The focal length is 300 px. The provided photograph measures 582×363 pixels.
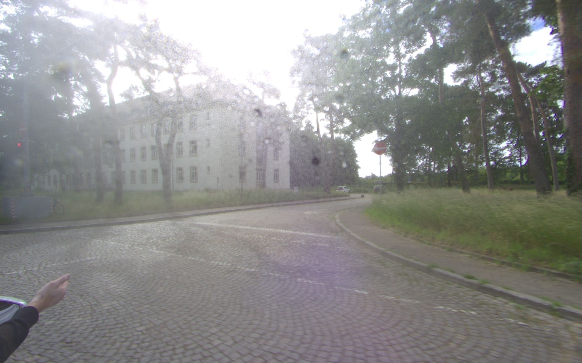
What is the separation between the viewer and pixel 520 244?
5734 millimetres

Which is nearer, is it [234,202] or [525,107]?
[525,107]

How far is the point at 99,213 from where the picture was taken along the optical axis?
14.8 metres

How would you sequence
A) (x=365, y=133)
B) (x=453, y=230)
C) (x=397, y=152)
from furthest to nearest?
(x=365, y=133), (x=397, y=152), (x=453, y=230)

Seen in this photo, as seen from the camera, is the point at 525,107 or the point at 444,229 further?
the point at 525,107

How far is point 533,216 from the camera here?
578 cm

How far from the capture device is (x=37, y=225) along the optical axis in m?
11.7

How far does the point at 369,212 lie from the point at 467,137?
1463 inches

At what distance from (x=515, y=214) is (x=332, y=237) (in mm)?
4728

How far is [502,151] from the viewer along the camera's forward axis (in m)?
78.9

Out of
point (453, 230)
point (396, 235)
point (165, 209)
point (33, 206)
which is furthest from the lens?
point (165, 209)

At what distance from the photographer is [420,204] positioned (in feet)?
29.4

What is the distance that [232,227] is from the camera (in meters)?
11.2

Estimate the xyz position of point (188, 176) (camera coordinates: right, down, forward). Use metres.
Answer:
(-14.47, -1.45, 42.06)

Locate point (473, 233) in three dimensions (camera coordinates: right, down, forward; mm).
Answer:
(4310, 1074, 7058)

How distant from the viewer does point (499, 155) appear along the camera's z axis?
78.5 metres

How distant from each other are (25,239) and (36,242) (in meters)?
0.78

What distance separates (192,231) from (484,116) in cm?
4103

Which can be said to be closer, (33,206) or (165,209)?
(33,206)

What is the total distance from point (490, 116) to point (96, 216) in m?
47.7

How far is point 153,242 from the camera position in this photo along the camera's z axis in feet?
26.8

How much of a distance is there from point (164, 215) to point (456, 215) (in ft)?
42.9

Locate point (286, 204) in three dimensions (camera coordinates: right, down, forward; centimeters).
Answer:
(-42, 133, 2437)
